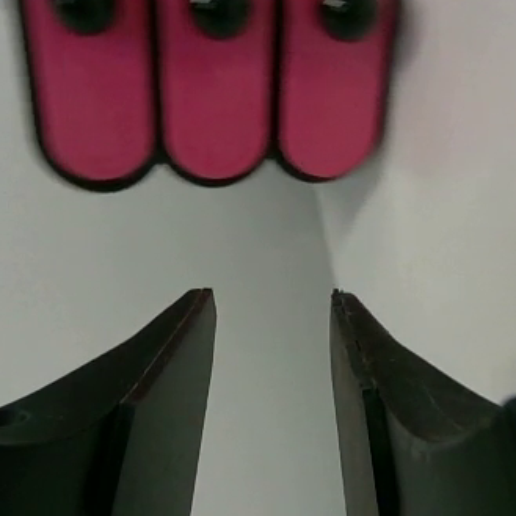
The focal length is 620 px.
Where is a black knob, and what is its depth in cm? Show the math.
Location: (85, 0)
Endpoints: (49, 0), (118, 0)
Apparent size = 118 - 49 = 69 px
True size ~ 2.9 cm
Distance = focal length * true size / apparent size = 620 * 2.9 / 69 = 26.1 cm
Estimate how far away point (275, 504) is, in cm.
44.9
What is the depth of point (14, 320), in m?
0.493
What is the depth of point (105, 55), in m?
0.290
